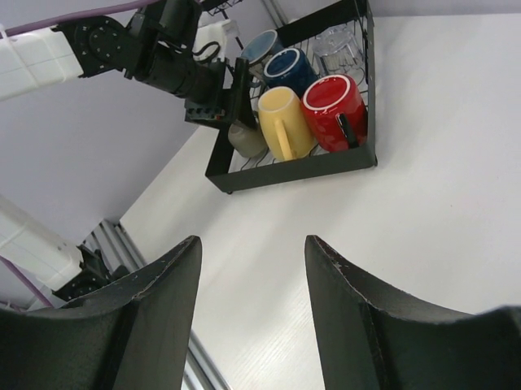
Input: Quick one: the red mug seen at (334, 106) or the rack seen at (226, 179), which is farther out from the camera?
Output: The rack.
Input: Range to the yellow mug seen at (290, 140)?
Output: 49.5 centimetres.
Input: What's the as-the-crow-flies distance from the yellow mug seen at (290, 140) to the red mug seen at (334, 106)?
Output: 8.9 centimetres.
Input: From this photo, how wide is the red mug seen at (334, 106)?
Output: 8.1 centimetres.
